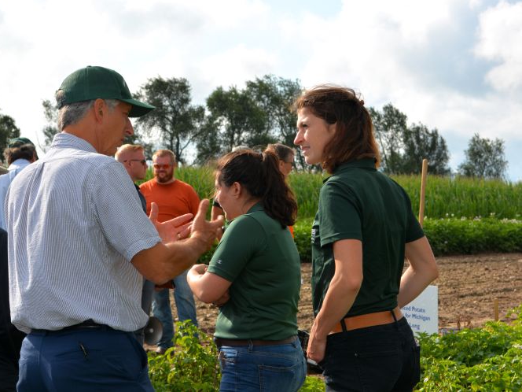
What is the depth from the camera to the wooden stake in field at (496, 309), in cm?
738.3
